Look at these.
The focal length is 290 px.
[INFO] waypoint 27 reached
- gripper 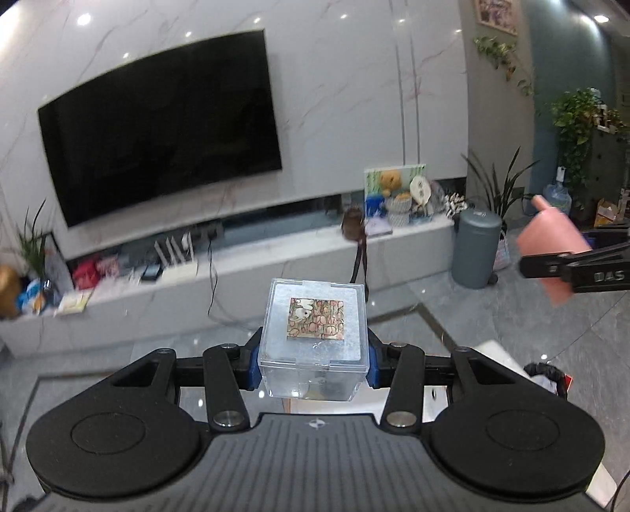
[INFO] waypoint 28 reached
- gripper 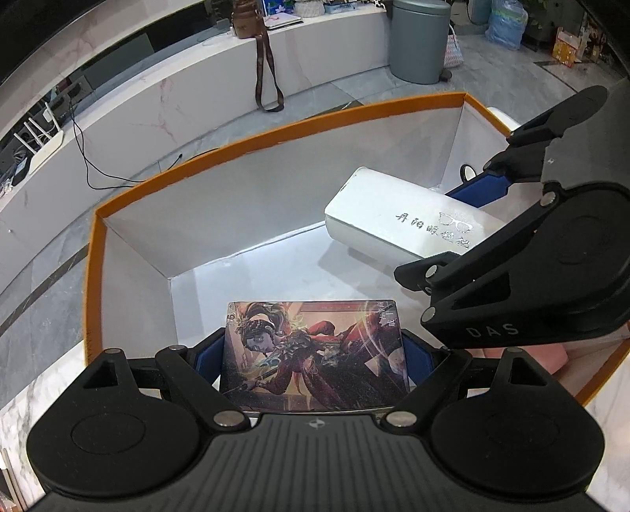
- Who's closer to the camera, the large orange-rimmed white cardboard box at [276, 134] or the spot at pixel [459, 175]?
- The large orange-rimmed white cardboard box at [276, 134]
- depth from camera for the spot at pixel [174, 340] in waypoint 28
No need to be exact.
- About 0.2 metres
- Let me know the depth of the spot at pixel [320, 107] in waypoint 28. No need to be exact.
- About 1.0 metres
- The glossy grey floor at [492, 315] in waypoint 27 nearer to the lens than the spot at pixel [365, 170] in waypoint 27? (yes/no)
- Yes
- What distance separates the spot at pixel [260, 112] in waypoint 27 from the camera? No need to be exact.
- About 1.1 metres
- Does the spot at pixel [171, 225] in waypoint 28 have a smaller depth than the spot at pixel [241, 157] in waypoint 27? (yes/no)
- Yes
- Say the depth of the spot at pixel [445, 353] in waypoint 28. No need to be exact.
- About 0.1 metres
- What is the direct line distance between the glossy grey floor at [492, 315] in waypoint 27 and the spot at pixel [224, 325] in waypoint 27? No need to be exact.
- About 1.4 metres
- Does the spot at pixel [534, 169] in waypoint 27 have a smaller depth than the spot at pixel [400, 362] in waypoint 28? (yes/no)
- No
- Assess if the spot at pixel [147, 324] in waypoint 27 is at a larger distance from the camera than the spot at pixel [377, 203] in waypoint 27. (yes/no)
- No
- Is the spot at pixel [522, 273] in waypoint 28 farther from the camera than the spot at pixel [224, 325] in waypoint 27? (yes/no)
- No
